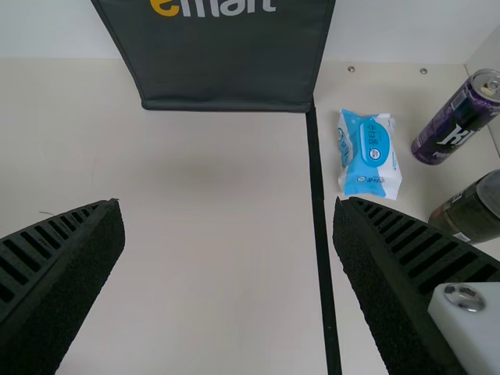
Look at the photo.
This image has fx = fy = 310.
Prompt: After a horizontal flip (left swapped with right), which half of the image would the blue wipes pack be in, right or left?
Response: left

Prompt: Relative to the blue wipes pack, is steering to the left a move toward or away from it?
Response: away from

